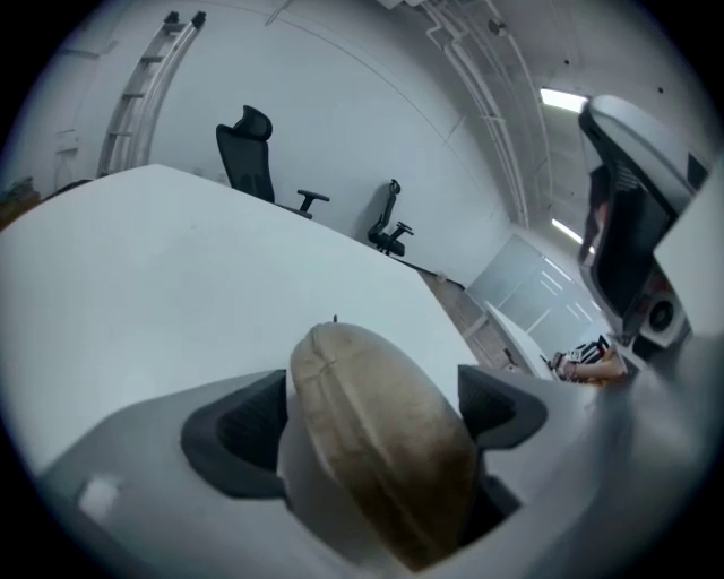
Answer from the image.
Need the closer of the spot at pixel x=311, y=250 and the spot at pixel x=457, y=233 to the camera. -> spot at pixel x=311, y=250
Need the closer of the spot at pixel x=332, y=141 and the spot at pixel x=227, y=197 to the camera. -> spot at pixel x=227, y=197
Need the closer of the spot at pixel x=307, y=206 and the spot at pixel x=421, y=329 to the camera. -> spot at pixel x=421, y=329
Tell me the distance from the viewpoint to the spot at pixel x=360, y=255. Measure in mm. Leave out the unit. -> 387
